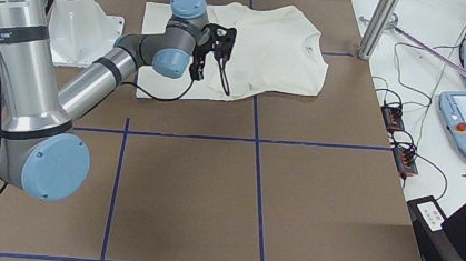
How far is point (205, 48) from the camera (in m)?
1.026
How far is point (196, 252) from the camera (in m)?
1.036
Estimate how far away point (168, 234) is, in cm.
106.2
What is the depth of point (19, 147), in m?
0.658
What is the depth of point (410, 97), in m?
1.483
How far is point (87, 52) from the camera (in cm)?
142.9
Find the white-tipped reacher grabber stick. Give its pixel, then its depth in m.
(394, 21), 1.696 m
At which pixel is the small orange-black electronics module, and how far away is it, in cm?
(393, 117), 137.8 cm
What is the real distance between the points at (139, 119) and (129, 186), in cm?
23.9
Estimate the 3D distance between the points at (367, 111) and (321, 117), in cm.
14.8
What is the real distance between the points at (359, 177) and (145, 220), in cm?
61.7
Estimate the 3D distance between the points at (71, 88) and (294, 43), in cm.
92.3
